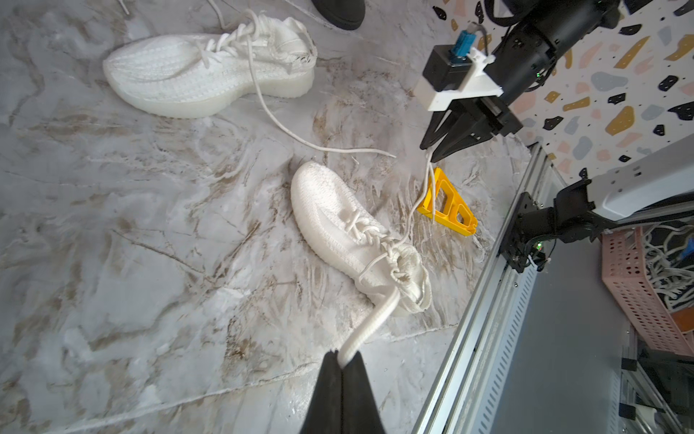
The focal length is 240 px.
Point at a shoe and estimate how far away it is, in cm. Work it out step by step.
Pixel: (179, 76)
Edge pixels: (113, 88), (314, 45)
Span in the image = sqrt((314 - 113)^2 + (88 - 45)^2) = 206 px
True span ≈ 22.6 cm
Depth = focal length * true span / span in the image = 240 * 22.6 / 206 = 26.3 cm
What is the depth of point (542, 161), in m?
0.679
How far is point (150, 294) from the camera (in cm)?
23.8
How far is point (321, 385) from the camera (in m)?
0.075
